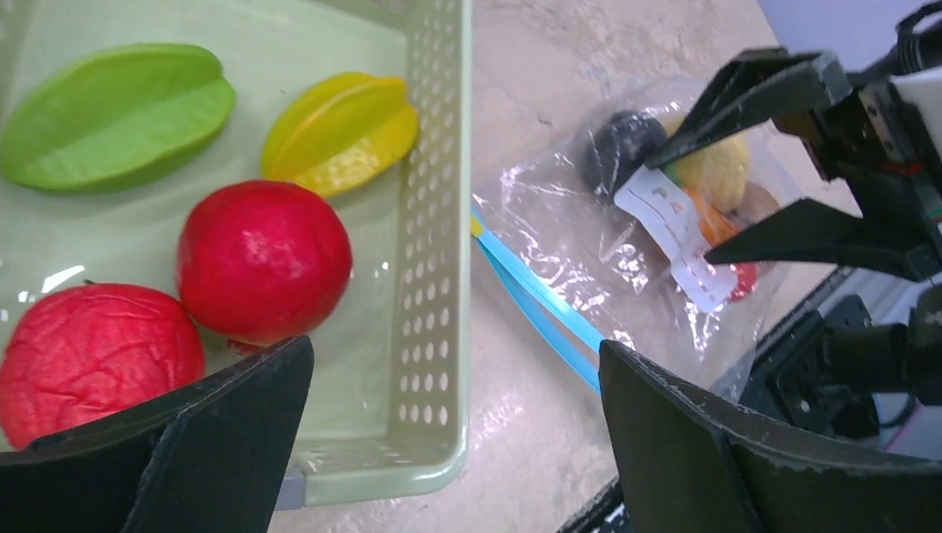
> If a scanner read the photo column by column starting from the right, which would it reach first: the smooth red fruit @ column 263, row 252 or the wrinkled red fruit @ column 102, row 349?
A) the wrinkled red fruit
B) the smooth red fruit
B)
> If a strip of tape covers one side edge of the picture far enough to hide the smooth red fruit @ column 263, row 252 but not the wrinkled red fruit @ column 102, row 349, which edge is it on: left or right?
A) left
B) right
B)
